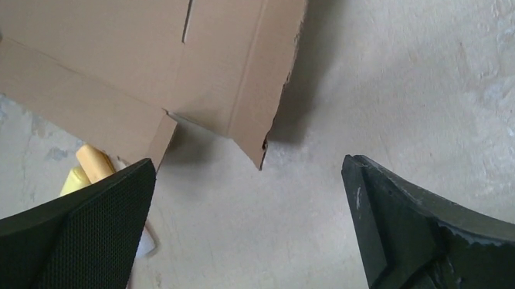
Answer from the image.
Query: lateral delta fingertips to the box near (143, 11)
a. 0.106 m to the left
b. 0.106 m to the right
Result: a
Query: What is the forward (approach-axis) distance from the jaw tips to the box near (143, 11)?
a. 0.340 m
b. 0.178 m
Result: b
